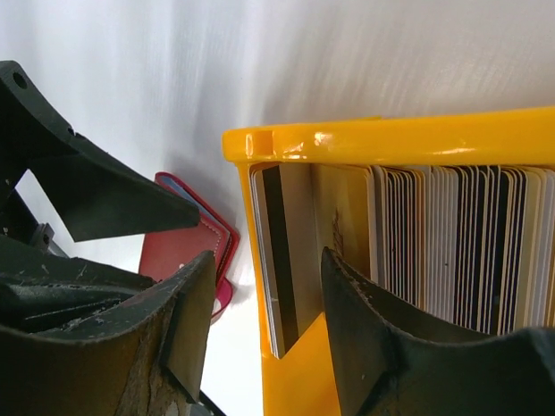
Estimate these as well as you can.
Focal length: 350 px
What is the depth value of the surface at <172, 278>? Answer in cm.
around 10.8 centimetres
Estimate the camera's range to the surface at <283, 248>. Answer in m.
around 0.148 metres
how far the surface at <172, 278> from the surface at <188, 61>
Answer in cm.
around 15.7 centimetres
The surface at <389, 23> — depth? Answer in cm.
around 14.3 centimetres
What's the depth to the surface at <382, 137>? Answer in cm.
around 7.9 centimetres
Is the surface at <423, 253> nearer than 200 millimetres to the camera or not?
yes
